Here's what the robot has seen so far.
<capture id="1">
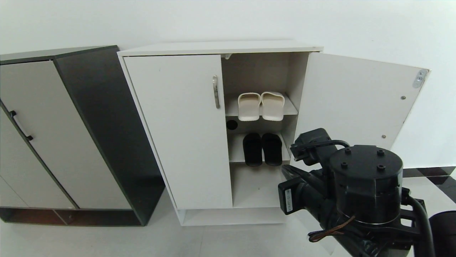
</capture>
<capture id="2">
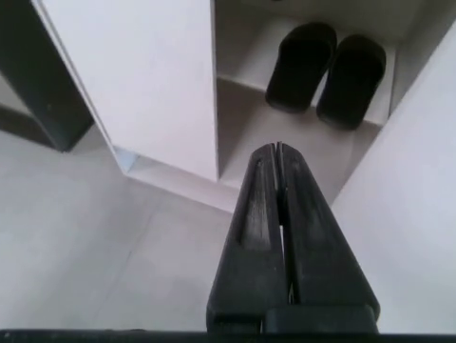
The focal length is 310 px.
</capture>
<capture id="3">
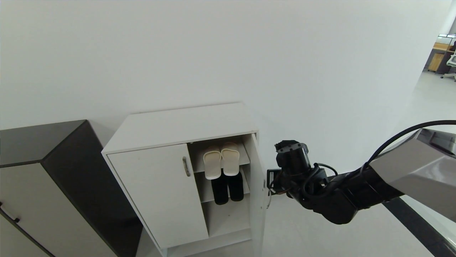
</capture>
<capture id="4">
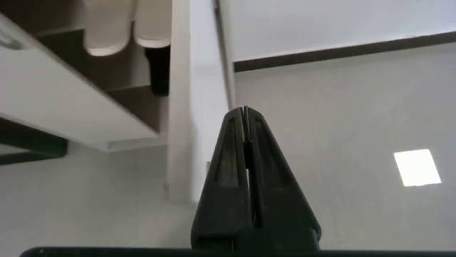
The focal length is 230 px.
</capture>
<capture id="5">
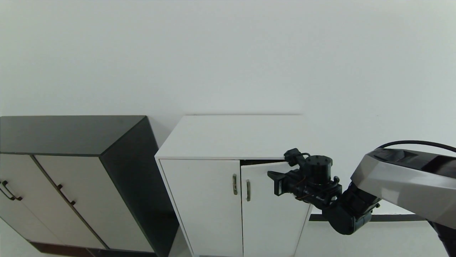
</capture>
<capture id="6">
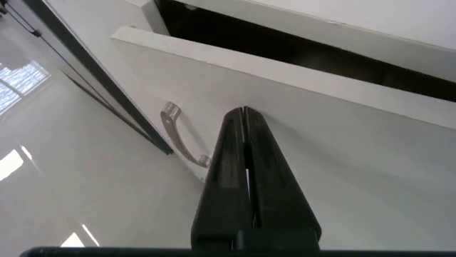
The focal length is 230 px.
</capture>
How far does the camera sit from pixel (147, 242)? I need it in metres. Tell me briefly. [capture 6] Close to 0.913 meters.
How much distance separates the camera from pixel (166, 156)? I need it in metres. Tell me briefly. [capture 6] The camera is 1.052 meters from pixel (166, 156).
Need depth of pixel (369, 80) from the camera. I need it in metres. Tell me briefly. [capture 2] Roughly 0.509 meters from the viewpoint.
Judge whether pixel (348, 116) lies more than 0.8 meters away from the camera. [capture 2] No.
